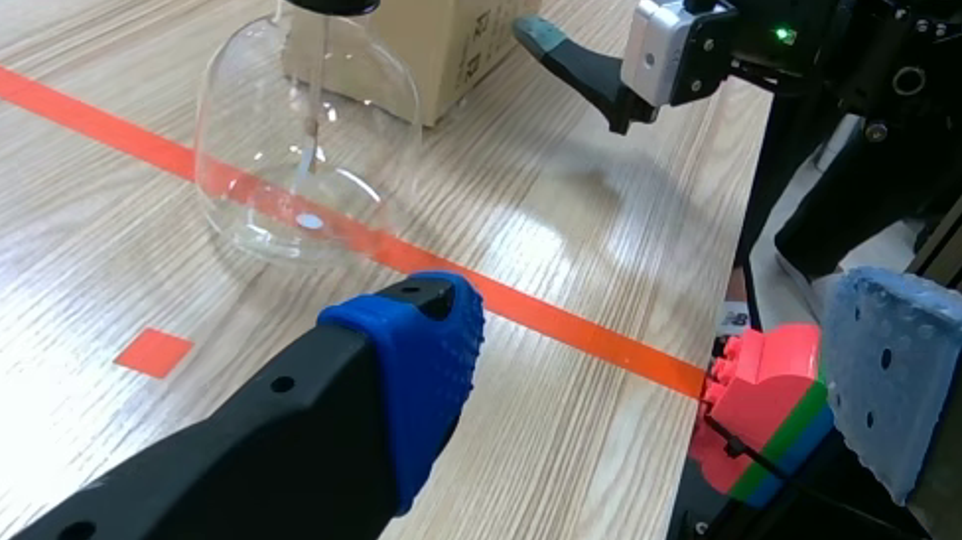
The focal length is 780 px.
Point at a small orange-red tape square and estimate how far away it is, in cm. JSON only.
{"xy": [154, 351], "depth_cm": 29.6}
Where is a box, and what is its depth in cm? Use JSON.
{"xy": [452, 0], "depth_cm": 39.7}
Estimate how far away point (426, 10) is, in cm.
40.4
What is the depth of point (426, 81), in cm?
43.0
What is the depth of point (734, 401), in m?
0.340
